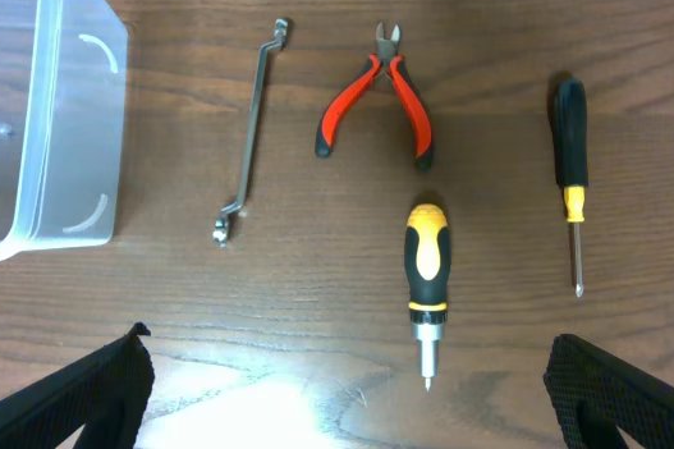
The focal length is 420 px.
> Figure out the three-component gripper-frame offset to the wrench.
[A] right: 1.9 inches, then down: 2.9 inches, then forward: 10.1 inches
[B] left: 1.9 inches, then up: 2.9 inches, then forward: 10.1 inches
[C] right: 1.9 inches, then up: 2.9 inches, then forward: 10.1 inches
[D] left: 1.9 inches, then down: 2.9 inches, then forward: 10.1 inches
B
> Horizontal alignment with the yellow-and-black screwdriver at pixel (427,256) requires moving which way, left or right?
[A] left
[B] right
B
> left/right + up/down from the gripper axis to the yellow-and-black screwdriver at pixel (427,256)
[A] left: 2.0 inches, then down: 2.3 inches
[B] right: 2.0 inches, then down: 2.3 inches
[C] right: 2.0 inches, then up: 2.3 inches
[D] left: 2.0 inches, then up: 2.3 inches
B
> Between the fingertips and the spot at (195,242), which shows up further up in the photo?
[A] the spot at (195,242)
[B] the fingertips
A
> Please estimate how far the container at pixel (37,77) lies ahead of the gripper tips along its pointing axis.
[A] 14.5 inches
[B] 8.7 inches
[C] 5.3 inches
C
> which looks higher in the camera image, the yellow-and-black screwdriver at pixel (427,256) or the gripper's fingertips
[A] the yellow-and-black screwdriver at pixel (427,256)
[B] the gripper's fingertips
A
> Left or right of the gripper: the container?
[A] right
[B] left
B
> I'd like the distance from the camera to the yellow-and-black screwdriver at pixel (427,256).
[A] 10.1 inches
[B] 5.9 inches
A
